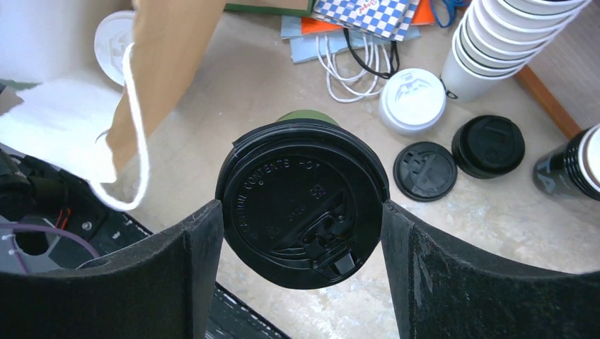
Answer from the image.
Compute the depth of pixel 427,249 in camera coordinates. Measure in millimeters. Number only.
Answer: 90
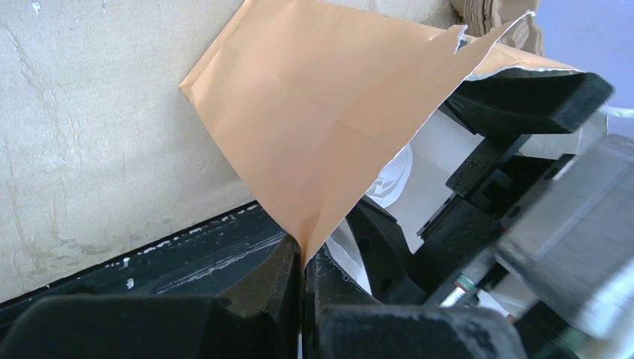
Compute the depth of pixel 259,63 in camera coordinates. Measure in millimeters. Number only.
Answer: 219
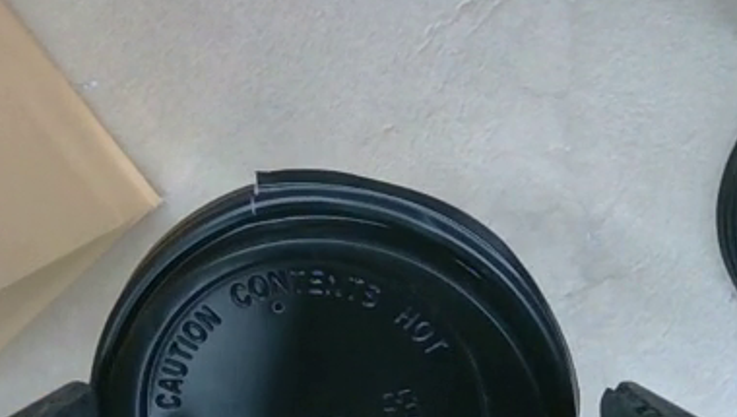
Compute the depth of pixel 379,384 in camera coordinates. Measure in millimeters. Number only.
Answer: 138
